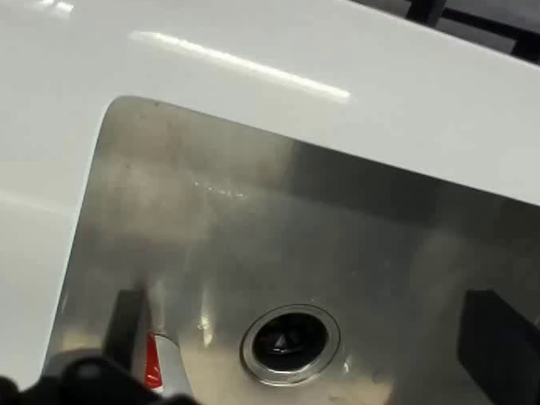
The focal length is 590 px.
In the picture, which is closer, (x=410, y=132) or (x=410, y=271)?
(x=410, y=132)

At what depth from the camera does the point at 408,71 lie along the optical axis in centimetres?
37.2

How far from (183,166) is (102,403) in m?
0.453

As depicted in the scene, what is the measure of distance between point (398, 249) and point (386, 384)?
0.672 ft

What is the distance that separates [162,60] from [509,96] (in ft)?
0.713

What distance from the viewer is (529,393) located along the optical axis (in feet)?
0.442

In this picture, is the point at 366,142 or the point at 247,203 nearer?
the point at 366,142

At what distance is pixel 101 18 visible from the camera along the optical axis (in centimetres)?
31.8

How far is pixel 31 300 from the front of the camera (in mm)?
382

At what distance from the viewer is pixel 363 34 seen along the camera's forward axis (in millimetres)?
357

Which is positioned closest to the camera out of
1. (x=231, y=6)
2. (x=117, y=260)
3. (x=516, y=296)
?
(x=231, y=6)

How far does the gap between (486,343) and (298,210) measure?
45.4 centimetres

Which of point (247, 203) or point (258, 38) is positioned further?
point (247, 203)

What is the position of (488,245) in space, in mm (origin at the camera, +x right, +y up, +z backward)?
(243, -49, -698)

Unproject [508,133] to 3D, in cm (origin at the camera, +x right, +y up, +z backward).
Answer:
(15.1, 4.4, -40.7)

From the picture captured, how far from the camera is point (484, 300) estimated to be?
0.155 m

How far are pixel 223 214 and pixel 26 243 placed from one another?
243 mm

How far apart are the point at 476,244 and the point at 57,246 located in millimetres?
488

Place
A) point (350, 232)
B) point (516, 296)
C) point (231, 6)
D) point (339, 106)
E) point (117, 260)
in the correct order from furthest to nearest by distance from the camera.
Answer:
point (516, 296), point (350, 232), point (117, 260), point (339, 106), point (231, 6)

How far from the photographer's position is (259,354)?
680 millimetres

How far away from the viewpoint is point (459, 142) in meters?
0.401

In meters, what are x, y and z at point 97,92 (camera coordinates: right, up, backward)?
(-0.099, 0.063, -0.334)

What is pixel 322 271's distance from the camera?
650 mm
